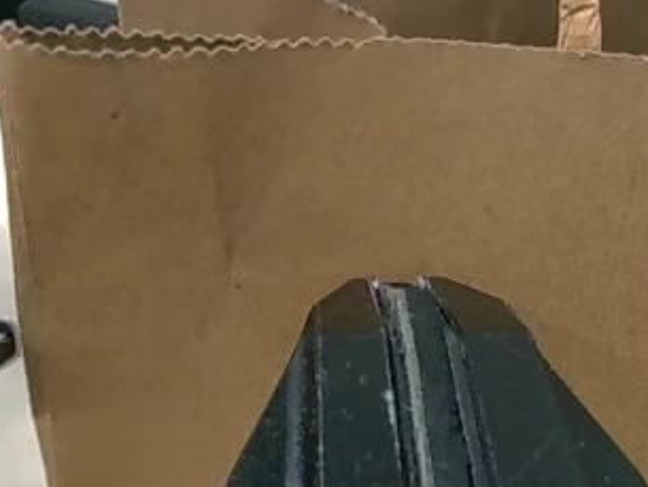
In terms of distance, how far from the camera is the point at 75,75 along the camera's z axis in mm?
91

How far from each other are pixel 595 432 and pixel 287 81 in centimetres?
5.0

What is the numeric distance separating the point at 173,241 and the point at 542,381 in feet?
0.156

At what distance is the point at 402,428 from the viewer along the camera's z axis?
0.066 meters

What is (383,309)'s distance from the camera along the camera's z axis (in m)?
0.082

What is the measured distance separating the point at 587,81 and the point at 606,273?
2.3cm

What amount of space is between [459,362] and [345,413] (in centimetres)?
1.2

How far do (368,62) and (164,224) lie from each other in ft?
0.099

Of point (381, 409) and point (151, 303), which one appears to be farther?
point (151, 303)

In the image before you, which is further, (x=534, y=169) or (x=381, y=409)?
(x=534, y=169)

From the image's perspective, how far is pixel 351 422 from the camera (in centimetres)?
6.7

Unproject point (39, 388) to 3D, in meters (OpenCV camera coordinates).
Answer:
(-0.036, 0.018, 0.106)

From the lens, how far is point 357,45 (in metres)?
0.095

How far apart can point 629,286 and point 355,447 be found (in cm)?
5.0

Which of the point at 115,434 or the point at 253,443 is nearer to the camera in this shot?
the point at 253,443

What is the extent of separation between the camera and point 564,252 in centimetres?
9.9

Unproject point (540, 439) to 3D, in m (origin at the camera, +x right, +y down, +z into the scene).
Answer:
(0.017, 0.015, 0.066)

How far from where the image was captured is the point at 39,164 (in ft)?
0.311

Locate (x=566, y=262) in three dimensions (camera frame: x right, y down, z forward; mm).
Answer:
(29, 2, 99)

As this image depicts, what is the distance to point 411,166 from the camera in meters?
0.098

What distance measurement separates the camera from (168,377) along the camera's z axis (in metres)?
0.106
